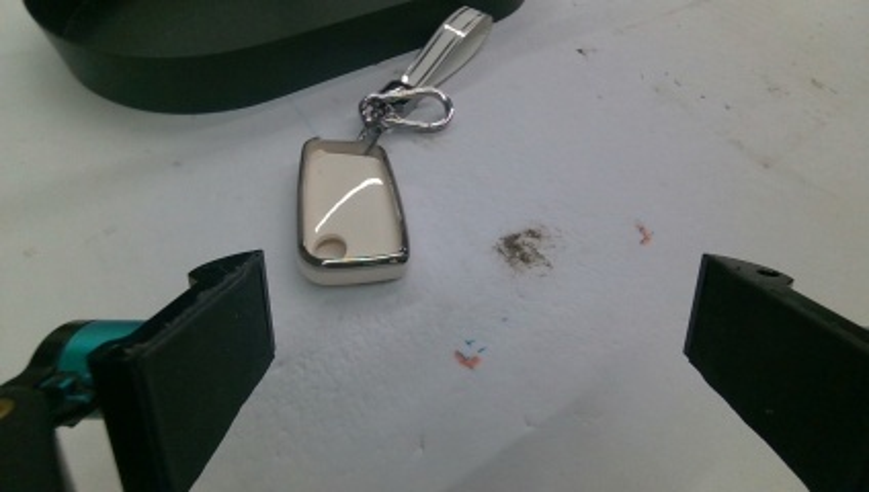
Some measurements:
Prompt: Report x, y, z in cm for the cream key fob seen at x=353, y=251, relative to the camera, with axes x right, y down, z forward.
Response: (-3.0, 0.2, 16.2)

